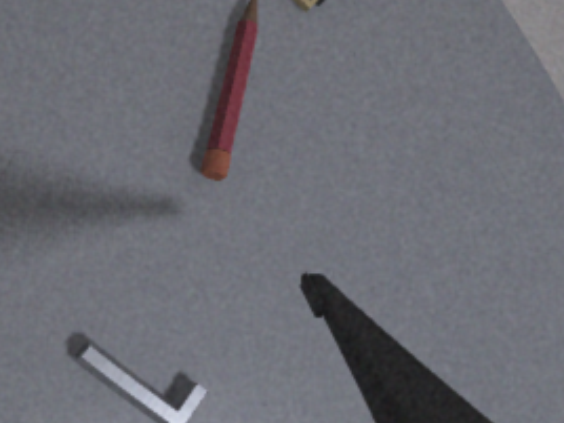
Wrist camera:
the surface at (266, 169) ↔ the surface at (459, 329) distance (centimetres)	14.1
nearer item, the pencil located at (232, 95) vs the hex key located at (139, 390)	hex key
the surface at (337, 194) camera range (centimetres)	25.0
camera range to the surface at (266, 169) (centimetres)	23.1
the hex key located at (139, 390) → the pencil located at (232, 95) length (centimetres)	11.9
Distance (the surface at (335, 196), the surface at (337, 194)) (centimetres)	0.2
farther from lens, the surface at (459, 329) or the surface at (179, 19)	surface at (459, 329)
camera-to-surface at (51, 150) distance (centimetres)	18.0
